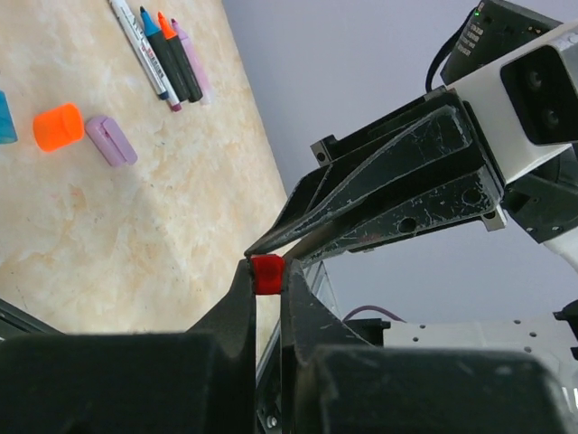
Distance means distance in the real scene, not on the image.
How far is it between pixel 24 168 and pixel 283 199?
47.4cm

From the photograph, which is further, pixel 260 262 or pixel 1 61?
pixel 1 61

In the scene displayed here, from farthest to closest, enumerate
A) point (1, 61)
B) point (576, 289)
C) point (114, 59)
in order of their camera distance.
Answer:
point (576, 289) → point (114, 59) → point (1, 61)

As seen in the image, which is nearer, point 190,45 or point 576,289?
point 190,45

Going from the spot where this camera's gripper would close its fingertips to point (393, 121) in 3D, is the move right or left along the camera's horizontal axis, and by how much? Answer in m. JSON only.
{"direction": "right", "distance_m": 0.062}

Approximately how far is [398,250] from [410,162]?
23.90 inches

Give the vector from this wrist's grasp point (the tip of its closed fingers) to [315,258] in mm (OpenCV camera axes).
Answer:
(20, 2, 52)

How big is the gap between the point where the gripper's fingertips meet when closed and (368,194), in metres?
0.08

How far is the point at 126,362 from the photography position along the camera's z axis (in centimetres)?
3.3

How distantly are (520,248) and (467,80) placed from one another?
2.043ft

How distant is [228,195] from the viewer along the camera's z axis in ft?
1.66

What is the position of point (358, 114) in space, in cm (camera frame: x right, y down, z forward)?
(12.2, -18.0, 69.1)

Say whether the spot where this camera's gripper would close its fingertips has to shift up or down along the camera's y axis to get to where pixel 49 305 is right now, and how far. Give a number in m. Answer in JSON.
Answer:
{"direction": "down", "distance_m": 0.038}

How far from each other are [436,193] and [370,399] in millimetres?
171

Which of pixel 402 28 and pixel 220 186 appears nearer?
pixel 220 186

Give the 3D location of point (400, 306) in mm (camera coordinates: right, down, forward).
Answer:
(229, 184, 816)

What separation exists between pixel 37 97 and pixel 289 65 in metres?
0.49

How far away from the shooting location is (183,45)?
0.45m

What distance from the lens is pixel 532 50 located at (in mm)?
164

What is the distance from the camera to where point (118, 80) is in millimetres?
351

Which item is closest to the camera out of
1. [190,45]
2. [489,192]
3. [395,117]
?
[489,192]

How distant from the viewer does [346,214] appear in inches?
8.33

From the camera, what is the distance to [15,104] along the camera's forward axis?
0.822ft

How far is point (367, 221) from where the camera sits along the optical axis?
0.20m

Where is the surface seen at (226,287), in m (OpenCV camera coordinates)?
(-0.074, 0.082, 0.455)

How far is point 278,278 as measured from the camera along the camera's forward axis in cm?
13.6
